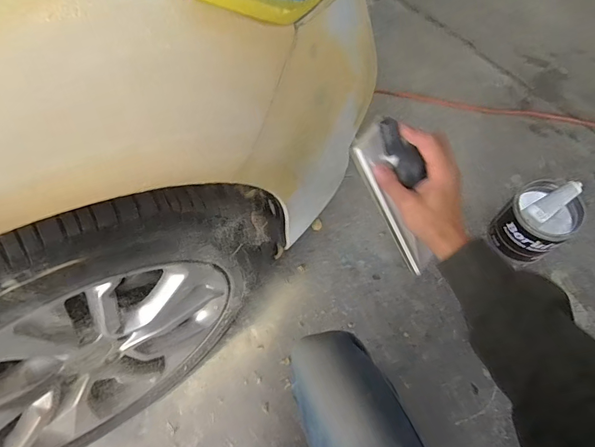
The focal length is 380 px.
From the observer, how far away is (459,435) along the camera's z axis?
2.589 ft

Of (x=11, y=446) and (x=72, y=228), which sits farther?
(x=11, y=446)

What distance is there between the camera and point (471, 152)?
3.540ft

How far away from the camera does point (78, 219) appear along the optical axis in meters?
0.377

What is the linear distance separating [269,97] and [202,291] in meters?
0.393

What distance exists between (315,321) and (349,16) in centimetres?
64.6

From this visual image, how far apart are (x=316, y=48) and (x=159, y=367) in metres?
0.678

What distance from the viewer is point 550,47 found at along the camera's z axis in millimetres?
1404

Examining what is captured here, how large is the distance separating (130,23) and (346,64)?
316mm

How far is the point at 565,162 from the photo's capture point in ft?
3.582

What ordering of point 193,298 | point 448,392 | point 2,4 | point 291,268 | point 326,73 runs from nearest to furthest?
point 2,4 < point 326,73 < point 193,298 < point 448,392 < point 291,268

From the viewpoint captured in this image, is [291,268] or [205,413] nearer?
[205,413]

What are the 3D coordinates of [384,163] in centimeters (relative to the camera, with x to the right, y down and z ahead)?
(10.1, -6.9, 43.8)

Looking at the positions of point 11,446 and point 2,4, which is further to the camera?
point 11,446

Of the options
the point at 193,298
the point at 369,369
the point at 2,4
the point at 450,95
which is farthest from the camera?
the point at 450,95

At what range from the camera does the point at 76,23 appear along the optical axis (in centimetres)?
26.8

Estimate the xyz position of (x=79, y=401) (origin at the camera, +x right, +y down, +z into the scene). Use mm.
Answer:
(-367, 301, 637)

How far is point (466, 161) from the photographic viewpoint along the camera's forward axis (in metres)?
1.078

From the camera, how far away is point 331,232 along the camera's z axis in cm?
101.9

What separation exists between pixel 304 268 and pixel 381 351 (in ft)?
0.906

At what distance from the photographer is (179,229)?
0.462 m

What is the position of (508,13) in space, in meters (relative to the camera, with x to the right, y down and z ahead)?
(0.843, -0.833, 1.522)

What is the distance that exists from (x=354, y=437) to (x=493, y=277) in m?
0.315
